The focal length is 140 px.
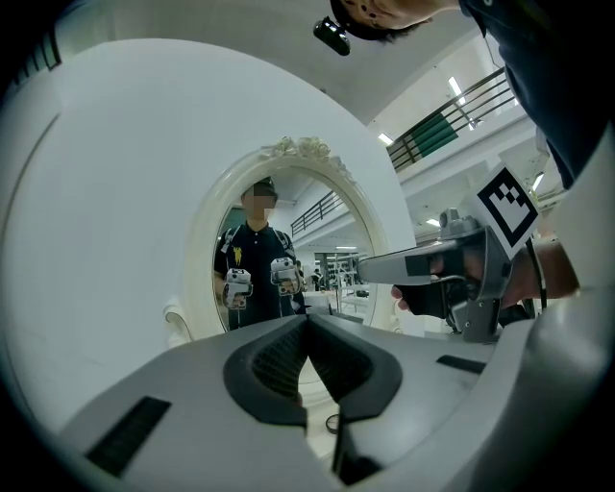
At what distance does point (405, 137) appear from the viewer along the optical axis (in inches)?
91.37

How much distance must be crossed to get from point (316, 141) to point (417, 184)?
9.016 ft

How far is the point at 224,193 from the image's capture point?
255mm

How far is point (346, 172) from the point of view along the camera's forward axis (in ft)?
1.397

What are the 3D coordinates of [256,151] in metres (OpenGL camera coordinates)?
(-0.116, 0.221, -0.304)

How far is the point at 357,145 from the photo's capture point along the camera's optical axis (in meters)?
0.603

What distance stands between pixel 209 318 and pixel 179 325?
60 mm

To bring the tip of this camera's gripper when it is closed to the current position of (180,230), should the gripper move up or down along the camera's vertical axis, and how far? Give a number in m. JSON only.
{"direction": "up", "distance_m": 0.080}

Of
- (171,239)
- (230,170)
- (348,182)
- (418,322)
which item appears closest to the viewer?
(171,239)

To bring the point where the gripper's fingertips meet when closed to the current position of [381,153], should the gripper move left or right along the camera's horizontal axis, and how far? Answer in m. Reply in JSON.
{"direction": "right", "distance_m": 0.467}

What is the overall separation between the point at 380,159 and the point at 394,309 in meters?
0.779

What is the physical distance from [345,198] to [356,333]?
17.48 inches

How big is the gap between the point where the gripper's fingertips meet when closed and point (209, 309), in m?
0.200

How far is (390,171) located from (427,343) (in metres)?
0.961

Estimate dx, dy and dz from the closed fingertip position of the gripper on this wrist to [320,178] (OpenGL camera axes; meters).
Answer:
(0.041, 0.259, -0.321)

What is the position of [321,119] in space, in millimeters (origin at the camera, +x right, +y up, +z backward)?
(71, 532, -509)

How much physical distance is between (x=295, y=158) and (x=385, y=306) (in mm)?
516

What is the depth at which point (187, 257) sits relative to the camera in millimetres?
206

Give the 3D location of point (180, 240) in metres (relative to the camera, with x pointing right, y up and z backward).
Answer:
(-0.237, 0.006, -0.228)

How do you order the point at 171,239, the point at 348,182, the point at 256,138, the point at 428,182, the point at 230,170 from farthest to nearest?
1. the point at 428,182
2. the point at 348,182
3. the point at 256,138
4. the point at 230,170
5. the point at 171,239

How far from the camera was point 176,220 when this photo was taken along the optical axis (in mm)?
230

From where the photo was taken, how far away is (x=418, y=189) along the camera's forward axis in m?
2.117

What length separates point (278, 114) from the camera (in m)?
0.393

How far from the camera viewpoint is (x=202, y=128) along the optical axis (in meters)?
0.272

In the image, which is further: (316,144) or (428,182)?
(428,182)

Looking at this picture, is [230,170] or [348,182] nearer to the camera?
[230,170]
